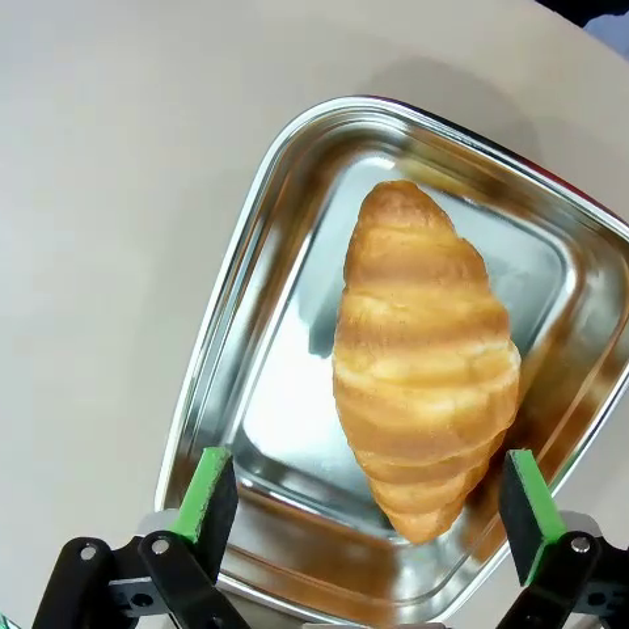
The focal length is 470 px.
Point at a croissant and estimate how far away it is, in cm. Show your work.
Location: (423, 355)
Edge pixels: (332, 362), (520, 362)
Span in pixels = 520 - 332 = 188 px
Real span: about 6.4 cm
Distance from the camera = focal length * real span / span in pixels = 470 * 6.4 / 188 = 16.0 cm
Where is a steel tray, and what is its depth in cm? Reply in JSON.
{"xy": [265, 236], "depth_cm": 14.3}
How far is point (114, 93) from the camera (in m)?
0.17
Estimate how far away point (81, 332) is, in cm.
20.2
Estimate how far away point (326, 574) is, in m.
0.19
